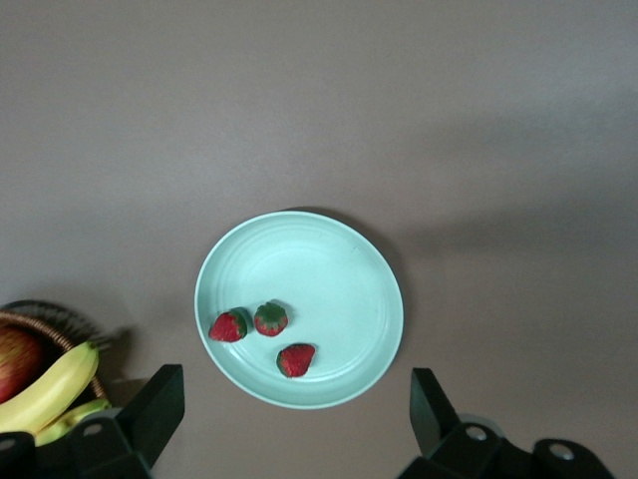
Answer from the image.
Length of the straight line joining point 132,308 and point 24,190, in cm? 16
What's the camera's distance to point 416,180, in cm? 34
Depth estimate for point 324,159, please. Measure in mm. 350
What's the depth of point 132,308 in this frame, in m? 0.41
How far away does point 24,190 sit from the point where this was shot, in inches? 16
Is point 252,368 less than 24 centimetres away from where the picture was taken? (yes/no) no
